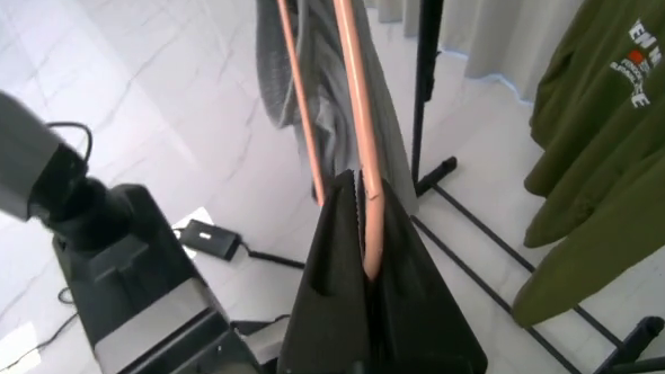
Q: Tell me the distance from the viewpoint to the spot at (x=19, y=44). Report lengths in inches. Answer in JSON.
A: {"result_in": 82.5}
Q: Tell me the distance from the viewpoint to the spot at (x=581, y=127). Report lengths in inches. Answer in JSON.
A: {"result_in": 23.1}
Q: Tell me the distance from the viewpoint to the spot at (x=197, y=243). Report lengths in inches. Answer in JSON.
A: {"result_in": 49.7}
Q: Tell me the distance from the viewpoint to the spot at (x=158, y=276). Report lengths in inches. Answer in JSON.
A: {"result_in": 18.6}
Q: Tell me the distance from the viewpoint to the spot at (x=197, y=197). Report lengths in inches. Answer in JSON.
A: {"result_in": 54.7}
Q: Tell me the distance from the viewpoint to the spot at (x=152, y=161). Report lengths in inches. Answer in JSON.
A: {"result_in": 59.3}
